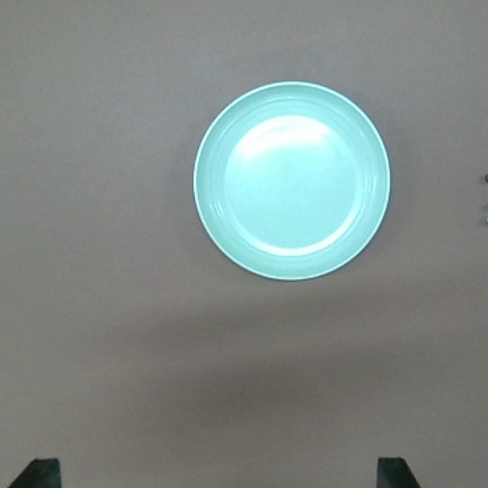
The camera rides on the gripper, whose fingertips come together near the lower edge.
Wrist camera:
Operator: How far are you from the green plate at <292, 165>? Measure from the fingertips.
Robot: ~42.7 centimeters
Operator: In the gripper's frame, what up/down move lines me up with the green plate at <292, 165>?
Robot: up 13.3 centimeters
